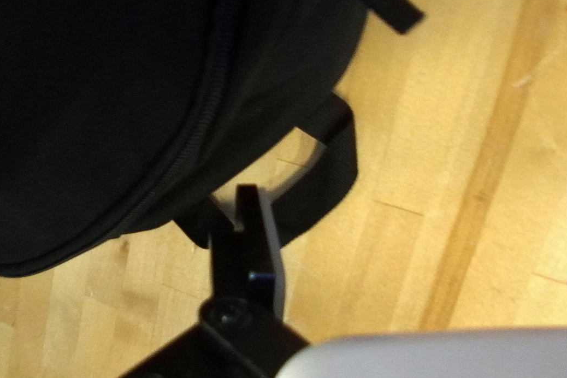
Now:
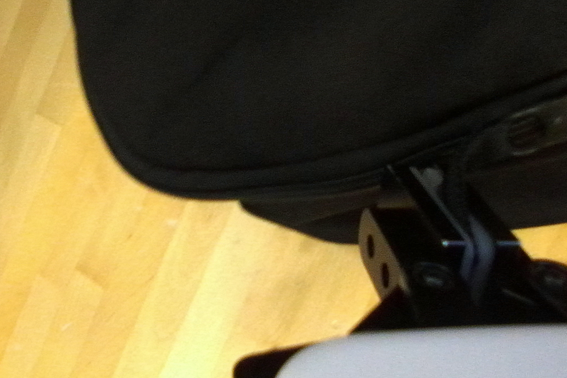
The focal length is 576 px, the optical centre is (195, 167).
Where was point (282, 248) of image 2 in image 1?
hidden
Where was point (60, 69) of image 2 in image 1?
out of view
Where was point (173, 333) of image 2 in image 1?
hidden
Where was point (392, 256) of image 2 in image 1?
on the gripper
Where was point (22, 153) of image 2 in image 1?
out of view
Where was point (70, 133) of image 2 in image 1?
out of view
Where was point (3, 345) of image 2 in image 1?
out of view
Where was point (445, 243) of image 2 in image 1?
on the gripper
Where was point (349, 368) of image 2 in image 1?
on the gripper
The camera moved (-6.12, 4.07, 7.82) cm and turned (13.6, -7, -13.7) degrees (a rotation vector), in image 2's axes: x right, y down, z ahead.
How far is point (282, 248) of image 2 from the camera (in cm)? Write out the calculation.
Match in image 1: hidden, so can't triangulate
Depth ≈ 29.6 cm
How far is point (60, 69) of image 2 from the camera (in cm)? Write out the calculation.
Match in image 1: out of view, so can't triangulate
Depth ≈ 39.6 cm
